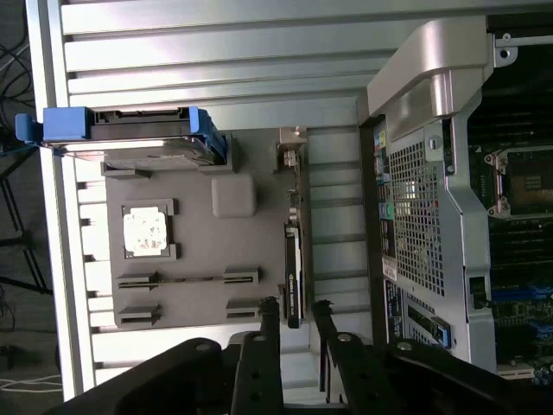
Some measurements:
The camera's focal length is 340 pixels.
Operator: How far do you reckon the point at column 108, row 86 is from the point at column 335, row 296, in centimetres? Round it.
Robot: 34 centimetres.
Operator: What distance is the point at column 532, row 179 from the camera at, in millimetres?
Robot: 354 millimetres.
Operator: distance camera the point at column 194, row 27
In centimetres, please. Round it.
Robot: 37 centimetres.
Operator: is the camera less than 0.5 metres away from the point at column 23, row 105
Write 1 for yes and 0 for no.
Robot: 0
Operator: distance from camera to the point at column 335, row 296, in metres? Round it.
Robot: 0.37 metres.
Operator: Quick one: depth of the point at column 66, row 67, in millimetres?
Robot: 370 millimetres.
